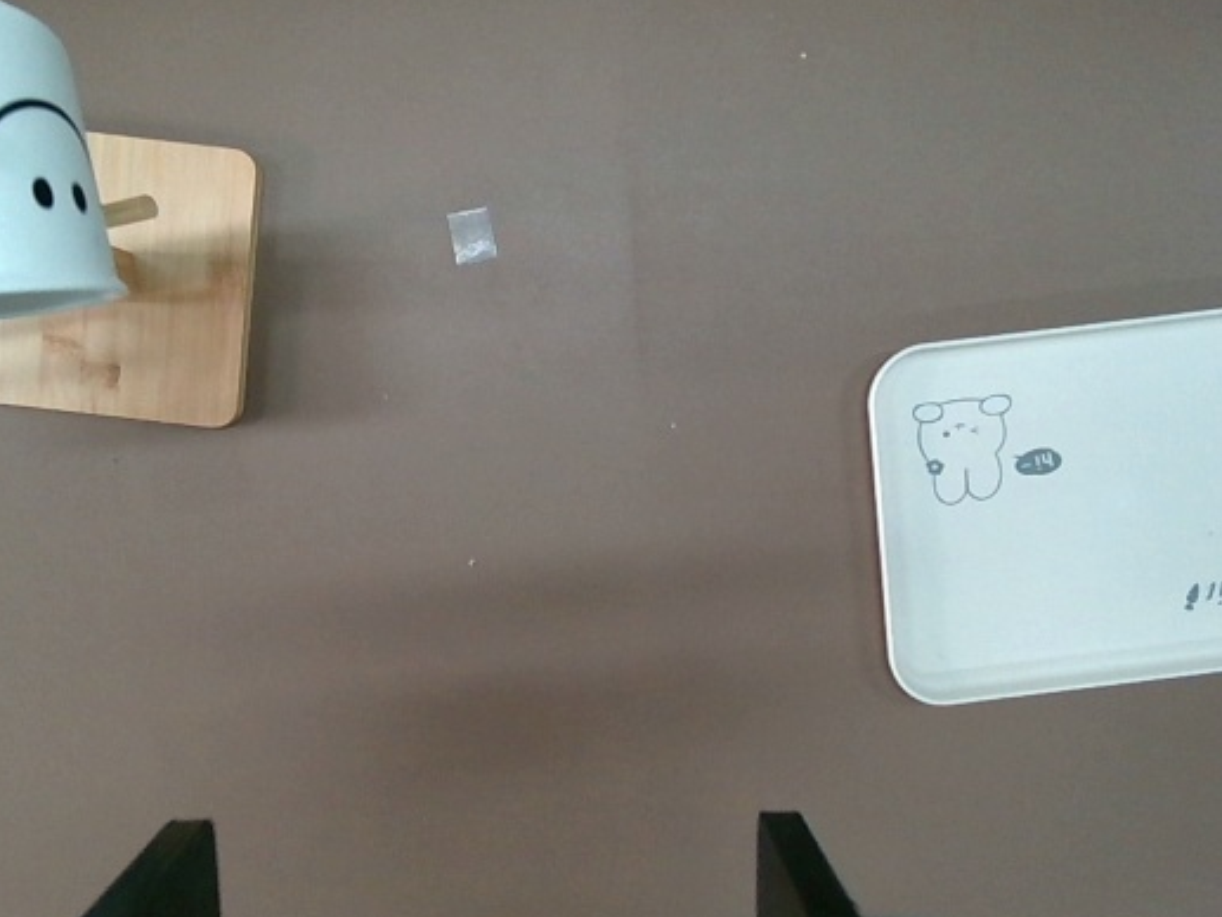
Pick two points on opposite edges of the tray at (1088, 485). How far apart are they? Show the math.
Physical span ≈ 22.1 cm
Edges: (1075, 327), (1117, 681)
Apparent span = sqrt((1117 - 1075)^2 + (681 - 327)^2) = 356 px
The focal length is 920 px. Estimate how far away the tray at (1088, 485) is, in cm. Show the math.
Depth = focal length * physical span / apparent span = 920 * 22.1 / 356 = 57.1 cm
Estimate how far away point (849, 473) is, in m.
0.55
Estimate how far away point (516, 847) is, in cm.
57.5
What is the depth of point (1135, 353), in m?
0.54
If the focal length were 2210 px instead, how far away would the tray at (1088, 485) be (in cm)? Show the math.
Depth = focal length * physical span / apparent span = 2210 * 22.1 / 356 = 137.2 cm
